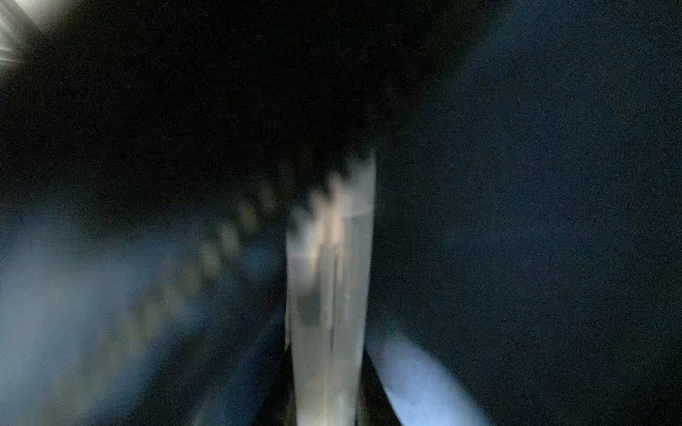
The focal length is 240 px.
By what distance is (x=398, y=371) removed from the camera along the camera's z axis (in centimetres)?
9.6

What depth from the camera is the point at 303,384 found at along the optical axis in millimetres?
75

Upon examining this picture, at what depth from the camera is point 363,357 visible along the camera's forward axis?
7.9 centimetres

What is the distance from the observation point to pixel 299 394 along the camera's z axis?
0.076 meters

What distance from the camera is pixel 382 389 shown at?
0.068m

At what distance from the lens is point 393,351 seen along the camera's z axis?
97 mm

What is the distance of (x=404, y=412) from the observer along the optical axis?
0.059 meters
